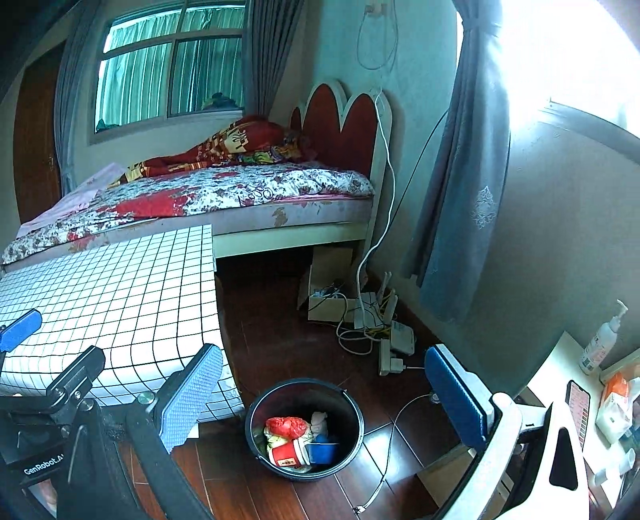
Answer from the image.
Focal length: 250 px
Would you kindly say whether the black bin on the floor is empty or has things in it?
The bin has some items in it, including something red.
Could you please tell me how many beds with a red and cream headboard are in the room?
One bed
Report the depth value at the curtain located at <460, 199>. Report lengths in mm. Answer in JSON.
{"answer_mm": 522}
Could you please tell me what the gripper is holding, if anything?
The gripper is not holding anything.
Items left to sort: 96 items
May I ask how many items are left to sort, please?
96 items
